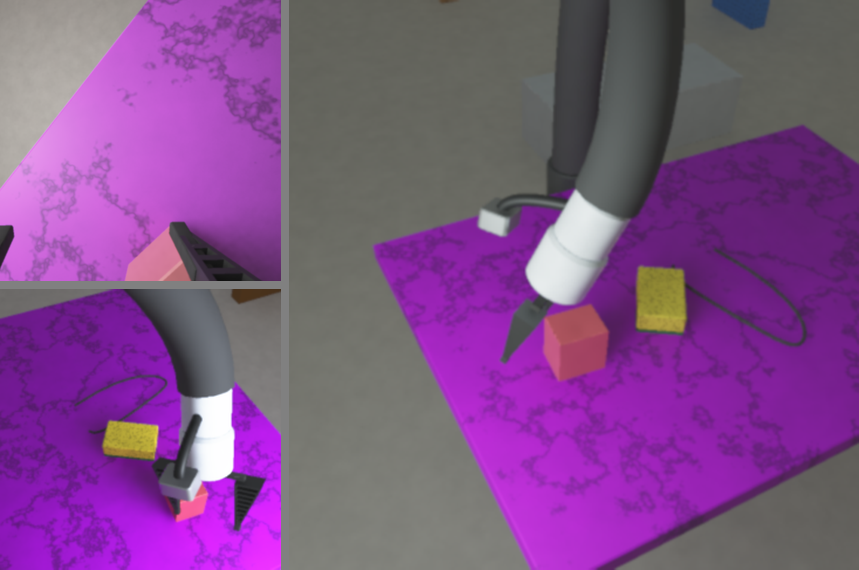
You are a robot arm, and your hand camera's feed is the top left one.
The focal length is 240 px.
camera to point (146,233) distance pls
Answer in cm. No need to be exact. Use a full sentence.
Point (146,233) is at a depth of 20 cm.
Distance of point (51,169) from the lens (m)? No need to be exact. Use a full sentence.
Point (51,169) is at a depth of 0.21 m.
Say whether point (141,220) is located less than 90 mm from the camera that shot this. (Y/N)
N
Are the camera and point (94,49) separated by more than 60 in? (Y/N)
N
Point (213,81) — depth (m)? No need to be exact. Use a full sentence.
In this image, the depth of point (213,81) is roughly 0.21 m.
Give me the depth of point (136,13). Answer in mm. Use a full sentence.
Point (136,13) appears at a camera distance of 1065 mm.
